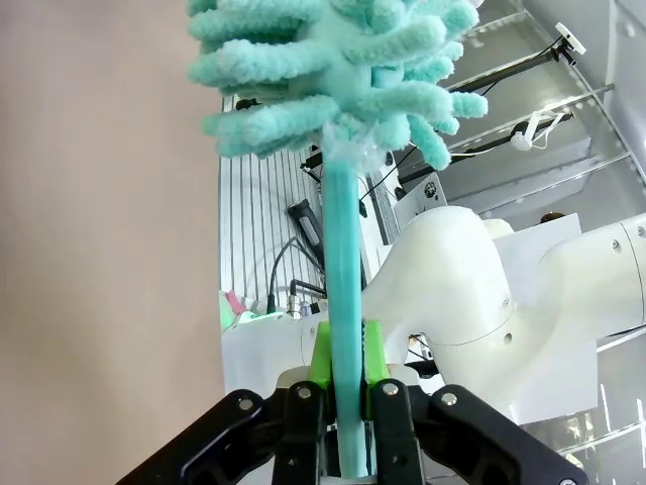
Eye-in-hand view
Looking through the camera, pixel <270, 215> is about seventy-six centimetres away.
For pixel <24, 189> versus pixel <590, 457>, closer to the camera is pixel <24, 189>.
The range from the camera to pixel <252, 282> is sixty-three centimetres.
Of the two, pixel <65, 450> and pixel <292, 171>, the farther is pixel <292, 171>.
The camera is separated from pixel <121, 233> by twenty-eight centimetres.
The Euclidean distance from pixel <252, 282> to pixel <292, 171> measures forty centimetres.
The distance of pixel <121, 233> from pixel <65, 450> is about eighteen centimetres.
